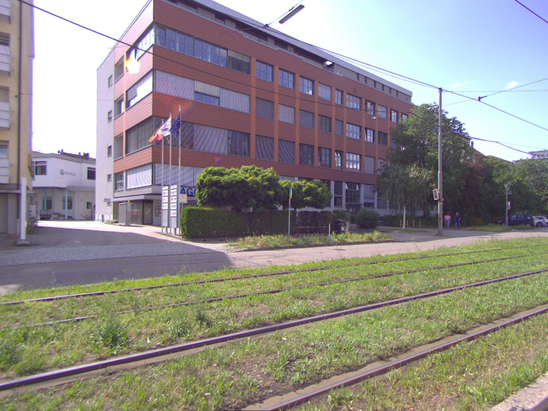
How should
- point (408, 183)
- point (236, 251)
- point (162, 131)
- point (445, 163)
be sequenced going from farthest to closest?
point (445, 163), point (408, 183), point (162, 131), point (236, 251)

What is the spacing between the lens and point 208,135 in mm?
34881

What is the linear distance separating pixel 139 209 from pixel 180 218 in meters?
15.9

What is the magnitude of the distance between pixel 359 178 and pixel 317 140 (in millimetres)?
10419

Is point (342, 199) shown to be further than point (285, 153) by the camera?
Yes

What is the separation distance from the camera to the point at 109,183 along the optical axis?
4036 centimetres

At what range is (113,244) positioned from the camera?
14.3 metres

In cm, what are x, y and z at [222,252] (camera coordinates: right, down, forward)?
(-199, 172, 1273)

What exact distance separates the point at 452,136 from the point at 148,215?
33.9 metres

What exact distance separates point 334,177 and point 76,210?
45215 mm

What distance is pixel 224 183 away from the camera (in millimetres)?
18518

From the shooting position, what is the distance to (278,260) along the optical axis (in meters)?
10.9

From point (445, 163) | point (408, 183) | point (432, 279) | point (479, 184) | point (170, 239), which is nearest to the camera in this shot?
point (432, 279)

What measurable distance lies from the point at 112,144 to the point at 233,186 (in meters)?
28.1

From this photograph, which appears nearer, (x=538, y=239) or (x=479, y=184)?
(x=538, y=239)

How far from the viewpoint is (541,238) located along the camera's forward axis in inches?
741

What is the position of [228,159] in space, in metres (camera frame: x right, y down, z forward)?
(-4.94, -4.81, 36.39)

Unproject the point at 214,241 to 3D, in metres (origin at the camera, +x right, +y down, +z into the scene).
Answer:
(-2.91, 1.67, 16.14)

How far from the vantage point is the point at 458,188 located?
43352mm

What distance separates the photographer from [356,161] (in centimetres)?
5311

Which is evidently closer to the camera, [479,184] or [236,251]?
[236,251]

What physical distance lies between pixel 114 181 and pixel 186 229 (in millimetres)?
27024

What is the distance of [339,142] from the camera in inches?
1939
